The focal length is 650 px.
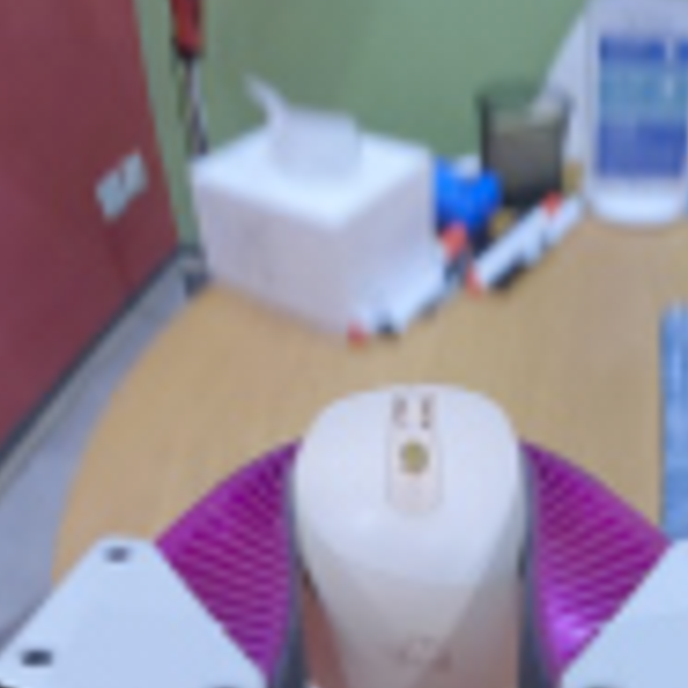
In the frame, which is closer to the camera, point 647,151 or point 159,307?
point 647,151

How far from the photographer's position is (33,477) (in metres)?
1.29

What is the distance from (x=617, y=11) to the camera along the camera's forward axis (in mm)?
441

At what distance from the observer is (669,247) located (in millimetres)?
503

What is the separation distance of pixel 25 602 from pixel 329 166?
1065mm

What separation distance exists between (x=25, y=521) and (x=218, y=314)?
99.7 cm

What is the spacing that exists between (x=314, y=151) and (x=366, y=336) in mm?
130

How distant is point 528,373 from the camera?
0.41 meters

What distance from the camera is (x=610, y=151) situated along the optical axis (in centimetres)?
51.5

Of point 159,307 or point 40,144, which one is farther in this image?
point 159,307

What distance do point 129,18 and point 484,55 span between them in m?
0.87

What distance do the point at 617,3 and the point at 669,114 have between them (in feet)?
0.35

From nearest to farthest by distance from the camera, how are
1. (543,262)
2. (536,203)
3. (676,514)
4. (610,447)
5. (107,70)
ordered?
(676,514)
(610,447)
(543,262)
(536,203)
(107,70)

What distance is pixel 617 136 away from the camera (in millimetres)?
504

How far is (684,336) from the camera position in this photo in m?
0.41

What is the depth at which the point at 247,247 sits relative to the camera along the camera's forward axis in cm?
47.2

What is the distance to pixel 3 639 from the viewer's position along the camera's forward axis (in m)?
0.97

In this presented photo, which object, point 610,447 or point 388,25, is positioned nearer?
point 610,447

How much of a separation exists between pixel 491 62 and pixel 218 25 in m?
0.64

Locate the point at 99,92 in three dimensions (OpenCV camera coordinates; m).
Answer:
(-0.591, -0.563, 1.370)

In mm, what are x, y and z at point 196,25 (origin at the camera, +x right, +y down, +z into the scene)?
(-262, -522, 979)

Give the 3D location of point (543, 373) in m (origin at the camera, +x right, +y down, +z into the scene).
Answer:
(0.128, 0.022, 0.409)

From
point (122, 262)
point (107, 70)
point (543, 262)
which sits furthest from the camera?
point (122, 262)
